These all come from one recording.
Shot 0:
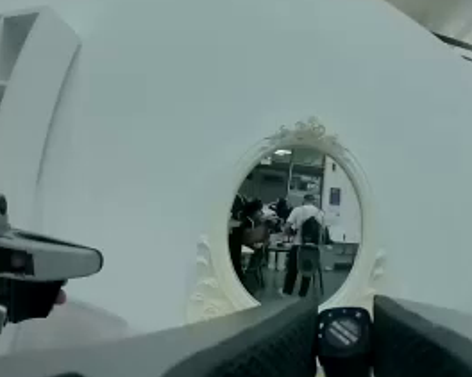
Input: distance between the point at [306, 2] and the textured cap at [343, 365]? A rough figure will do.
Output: 122 centimeters
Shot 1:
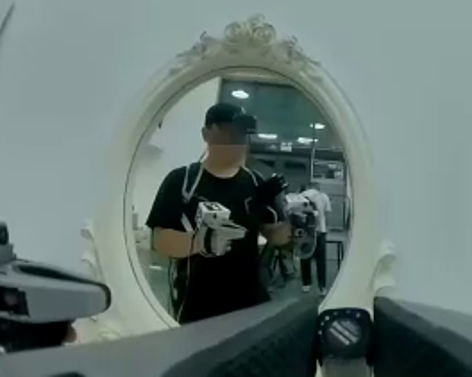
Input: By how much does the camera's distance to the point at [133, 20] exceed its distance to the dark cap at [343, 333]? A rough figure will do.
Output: 48 centimeters
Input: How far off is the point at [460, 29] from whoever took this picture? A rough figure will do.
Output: 43 centimeters
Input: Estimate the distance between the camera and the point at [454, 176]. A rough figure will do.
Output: 42 centimeters
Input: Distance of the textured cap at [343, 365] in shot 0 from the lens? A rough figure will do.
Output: 10 centimeters
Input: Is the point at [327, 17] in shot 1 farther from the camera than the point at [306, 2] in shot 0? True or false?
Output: false
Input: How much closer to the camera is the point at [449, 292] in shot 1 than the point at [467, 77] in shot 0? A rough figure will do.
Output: 44 centimeters
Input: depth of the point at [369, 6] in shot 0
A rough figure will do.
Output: 94 centimeters
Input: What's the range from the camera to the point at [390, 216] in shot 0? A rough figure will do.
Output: 83 centimeters
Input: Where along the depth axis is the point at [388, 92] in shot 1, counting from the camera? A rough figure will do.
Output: 46 centimeters
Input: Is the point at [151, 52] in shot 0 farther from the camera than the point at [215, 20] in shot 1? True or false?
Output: true
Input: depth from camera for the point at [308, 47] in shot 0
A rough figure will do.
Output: 92 centimeters
